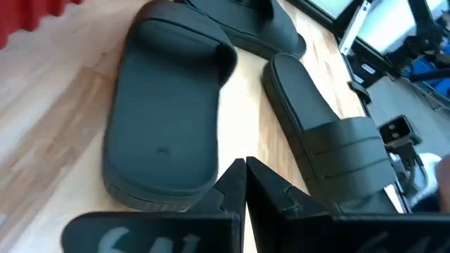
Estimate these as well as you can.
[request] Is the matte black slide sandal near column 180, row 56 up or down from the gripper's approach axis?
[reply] Move the gripper up.
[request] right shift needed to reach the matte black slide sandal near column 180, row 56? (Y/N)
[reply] N
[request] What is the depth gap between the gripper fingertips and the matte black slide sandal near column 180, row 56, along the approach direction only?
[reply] Around 0.130 metres forward.
